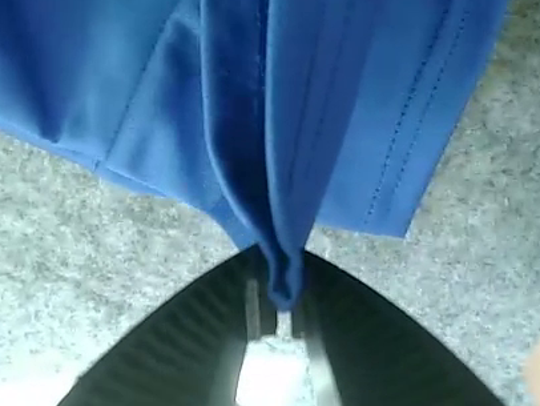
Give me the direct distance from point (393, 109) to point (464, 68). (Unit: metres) 0.024 metres
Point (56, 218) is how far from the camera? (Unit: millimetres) 203 millimetres
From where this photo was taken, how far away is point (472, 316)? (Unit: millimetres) 221 millimetres
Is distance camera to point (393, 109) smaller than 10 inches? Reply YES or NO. YES
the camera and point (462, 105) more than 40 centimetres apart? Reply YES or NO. NO
